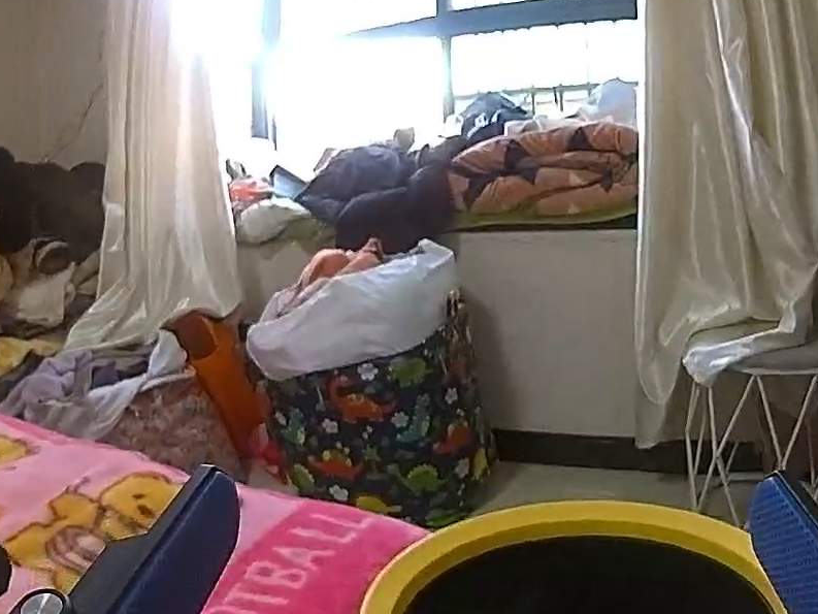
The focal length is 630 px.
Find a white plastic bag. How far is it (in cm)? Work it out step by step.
Location: (382, 310)
Opposite edges: (249, 353), (456, 281)
Size in the image = sqrt((456 - 249)^2 + (353 - 281)^2) = 219 px
True size ≈ 50.1 cm
Distance = focal length * true size / size in the image = 630 * 50.1 / 219 = 144.1 cm
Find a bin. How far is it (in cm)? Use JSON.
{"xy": [611, 594], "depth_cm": 44.7}
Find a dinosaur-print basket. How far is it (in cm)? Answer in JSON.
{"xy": [393, 435], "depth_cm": 134.2}
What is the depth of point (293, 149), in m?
2.520
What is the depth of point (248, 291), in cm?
198.8
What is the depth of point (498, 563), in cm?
44.2
